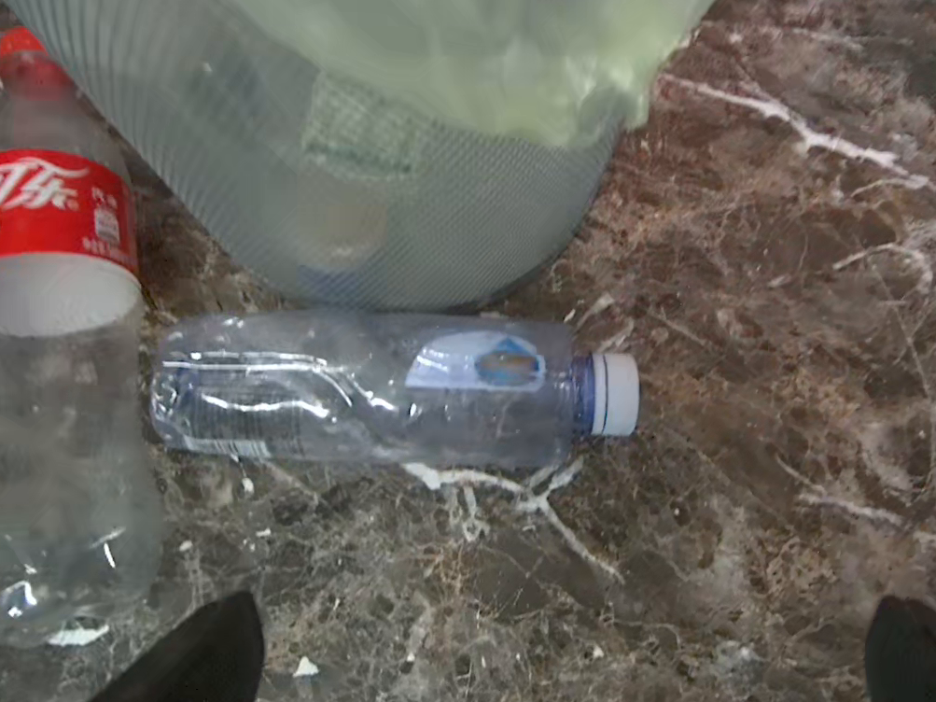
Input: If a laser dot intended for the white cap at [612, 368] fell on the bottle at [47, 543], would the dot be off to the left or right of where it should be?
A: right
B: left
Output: B
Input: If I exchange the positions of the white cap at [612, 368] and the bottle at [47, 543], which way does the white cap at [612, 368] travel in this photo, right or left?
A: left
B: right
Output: A
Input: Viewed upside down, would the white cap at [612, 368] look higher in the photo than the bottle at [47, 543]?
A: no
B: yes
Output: A
